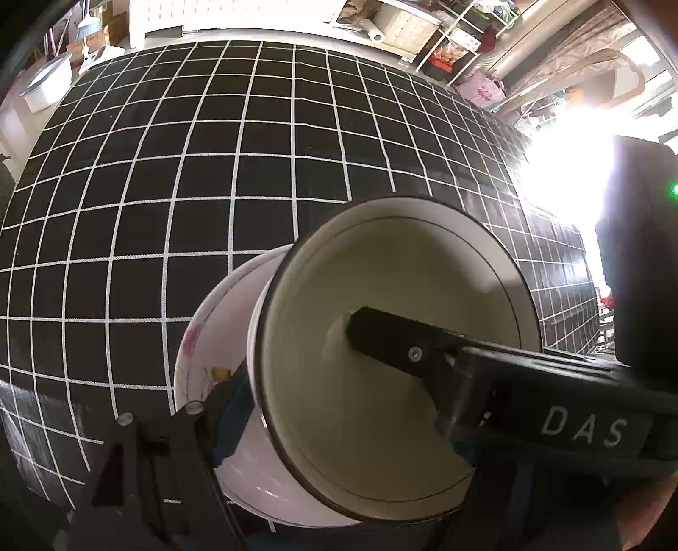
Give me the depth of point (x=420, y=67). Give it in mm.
1290
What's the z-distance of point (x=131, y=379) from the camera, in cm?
17.8
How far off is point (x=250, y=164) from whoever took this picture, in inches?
10.0
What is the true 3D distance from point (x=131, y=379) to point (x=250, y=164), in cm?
26.2
